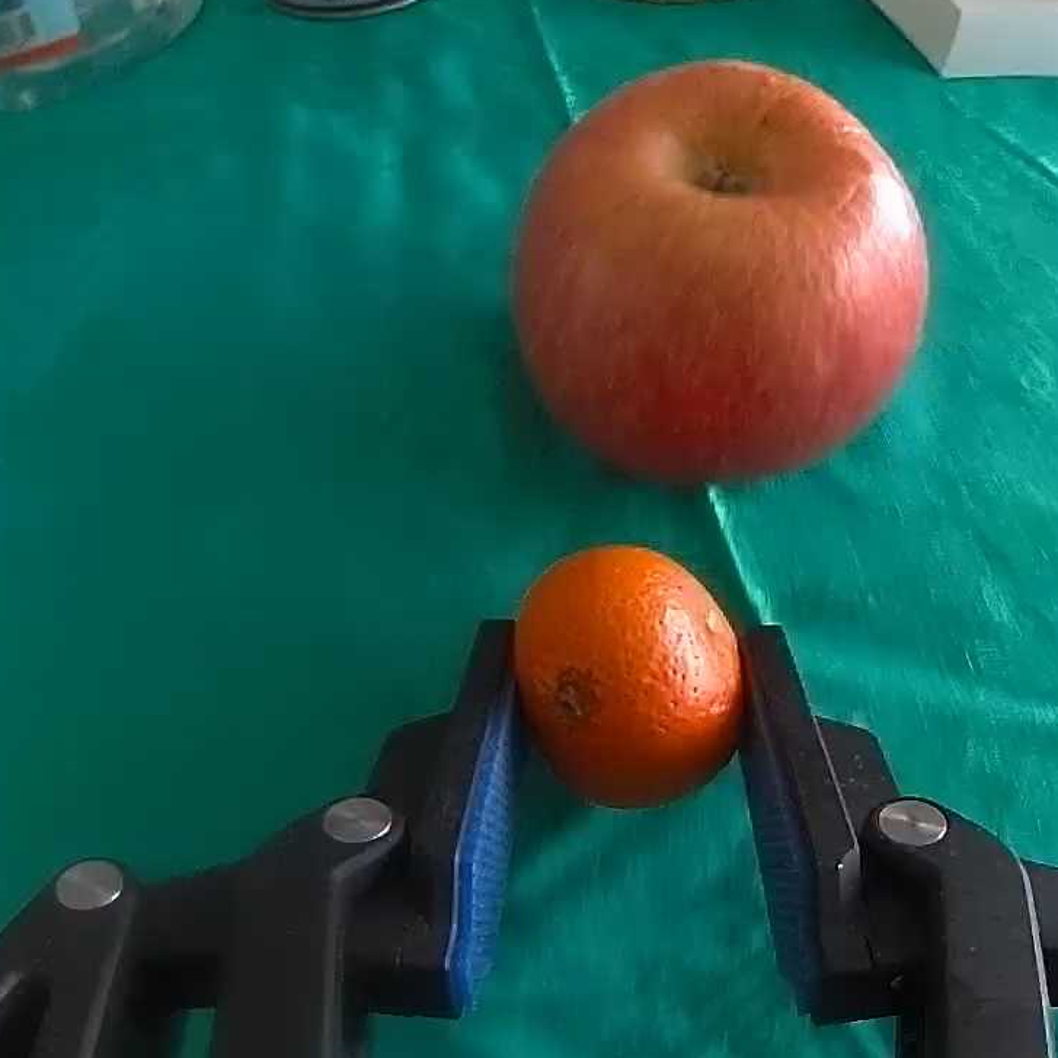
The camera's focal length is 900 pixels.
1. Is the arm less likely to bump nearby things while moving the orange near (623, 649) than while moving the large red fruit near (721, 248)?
yes
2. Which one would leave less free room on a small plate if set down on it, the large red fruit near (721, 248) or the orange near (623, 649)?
the large red fruit
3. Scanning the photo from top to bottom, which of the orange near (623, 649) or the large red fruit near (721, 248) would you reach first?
the large red fruit
